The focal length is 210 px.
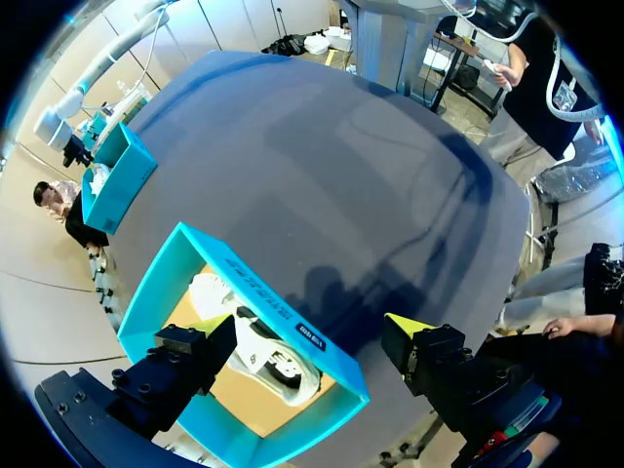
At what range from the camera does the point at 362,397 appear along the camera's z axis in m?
0.192

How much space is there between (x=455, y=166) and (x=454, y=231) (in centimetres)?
17.8

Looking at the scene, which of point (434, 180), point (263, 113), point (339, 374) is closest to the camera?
point (339, 374)

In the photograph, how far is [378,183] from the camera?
407 millimetres

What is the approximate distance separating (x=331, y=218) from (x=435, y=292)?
0.256 m

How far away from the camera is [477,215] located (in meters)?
0.364

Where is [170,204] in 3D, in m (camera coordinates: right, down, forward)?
(-0.379, -0.093, 0.459)

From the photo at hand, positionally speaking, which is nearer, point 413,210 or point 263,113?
point 413,210

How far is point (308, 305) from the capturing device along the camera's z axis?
364 millimetres

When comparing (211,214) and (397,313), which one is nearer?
(397,313)

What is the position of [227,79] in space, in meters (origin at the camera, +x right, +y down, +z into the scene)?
(-0.328, -0.633, 0.588)

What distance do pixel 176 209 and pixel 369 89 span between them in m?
0.646

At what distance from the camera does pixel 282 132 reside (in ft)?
1.539

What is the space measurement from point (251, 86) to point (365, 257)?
2.174 feet

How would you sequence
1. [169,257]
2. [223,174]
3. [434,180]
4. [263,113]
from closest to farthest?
[169,257] → [434,180] → [223,174] → [263,113]

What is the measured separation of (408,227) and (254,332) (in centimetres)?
33.5

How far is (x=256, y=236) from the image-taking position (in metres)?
0.407

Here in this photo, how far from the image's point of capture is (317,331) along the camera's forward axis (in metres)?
0.330

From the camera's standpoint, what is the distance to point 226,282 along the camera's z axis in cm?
24.7

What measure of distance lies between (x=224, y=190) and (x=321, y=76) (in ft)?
1.599

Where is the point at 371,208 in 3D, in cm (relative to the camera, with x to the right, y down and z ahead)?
(12.3, -6.1, 39.6)

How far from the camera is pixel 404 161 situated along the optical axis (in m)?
0.414

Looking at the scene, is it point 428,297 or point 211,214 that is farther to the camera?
point 211,214
